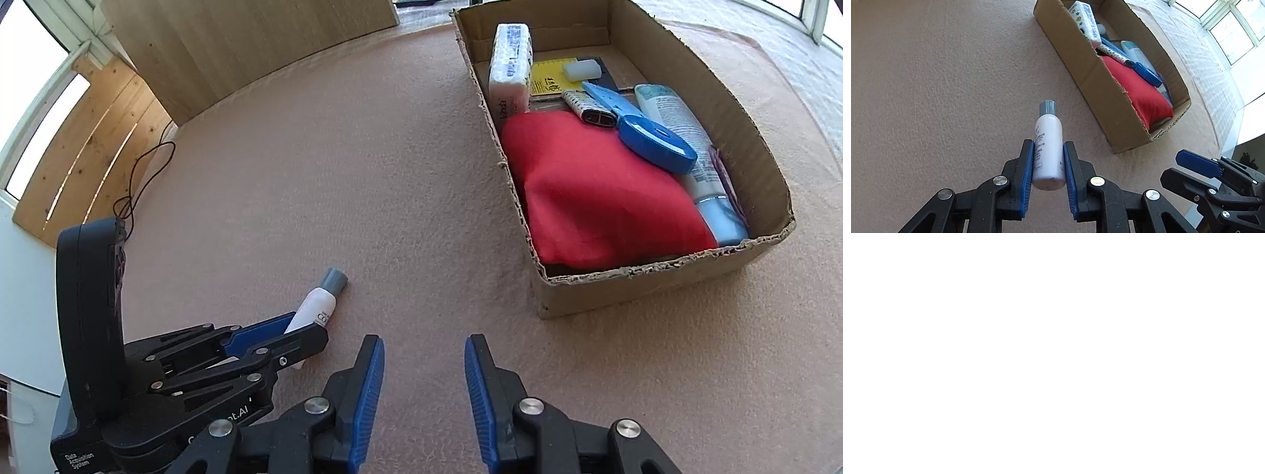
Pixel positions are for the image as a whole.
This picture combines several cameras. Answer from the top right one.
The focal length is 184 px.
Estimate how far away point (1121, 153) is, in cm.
22.3
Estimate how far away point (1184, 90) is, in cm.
25.1
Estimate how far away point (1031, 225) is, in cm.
15.0
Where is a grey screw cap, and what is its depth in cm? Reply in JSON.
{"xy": [1048, 107], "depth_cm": 14.2}
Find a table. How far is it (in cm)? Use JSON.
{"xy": [928, 72], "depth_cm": 18.5}
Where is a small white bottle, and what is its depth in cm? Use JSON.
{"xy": [1048, 152], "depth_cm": 10.4}
